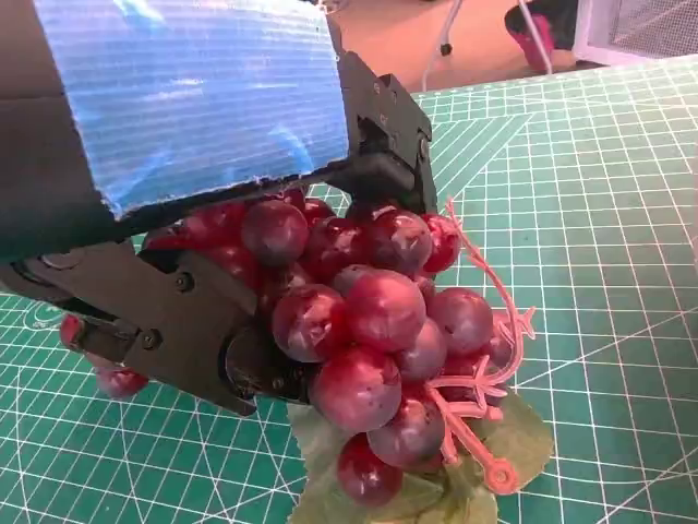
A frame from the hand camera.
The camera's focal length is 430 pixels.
Input: hey which is further back, pixel column 610, row 183 or pixel column 500, row 151
Output: pixel column 500, row 151
Input: Distance of pixel column 629, row 355 from the lens? In inches, please.
Output: about 5.0 in
Input: Determine whether pixel column 549, row 369 is positioned at a distance of less than 3 in from the camera.
Output: nope
Input: What distance is pixel column 17, row 324 from the camera at? In inches, please.
Output: about 8.3 in
Input: Is the distance from the camera to pixel column 666, row 369 greater than the distance to pixel column 683, row 98?
Output: nope
Input: Estimate, in the real 3D scene, the distance from pixel column 683, row 98 to pixel column 629, row 355. In inches, please.
Output: about 6.4 in
Input: Determine the distance from pixel column 549, row 369 to pixel column 17, row 324. In inches, please.
Output: about 9.4 in
